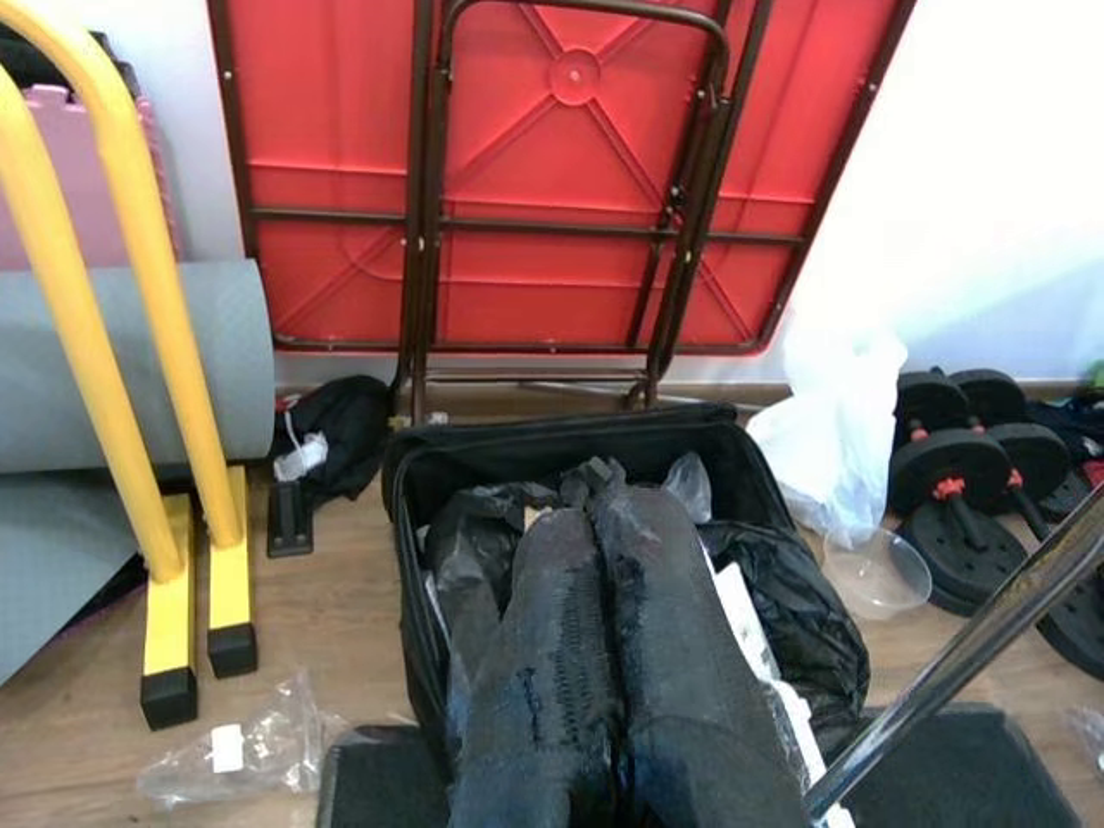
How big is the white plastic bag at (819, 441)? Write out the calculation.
True size ≈ 34.1 cm
Edge pixels: (808, 525), (835, 331)
Size in the image = sqrt((835 - 808)^2 + (525 - 331)^2) = 196 px
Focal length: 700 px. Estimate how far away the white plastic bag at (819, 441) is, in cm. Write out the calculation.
Distance = focal length * true size / size in the image = 700 * 34.1 / 196 = 121.8 cm
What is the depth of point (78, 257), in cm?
63.2
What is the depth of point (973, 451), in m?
1.186
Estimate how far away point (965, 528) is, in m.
1.169
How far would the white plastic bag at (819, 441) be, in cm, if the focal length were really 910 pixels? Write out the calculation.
Distance = focal length * true size / size in the image = 910 * 34.1 / 196 = 158.3 cm
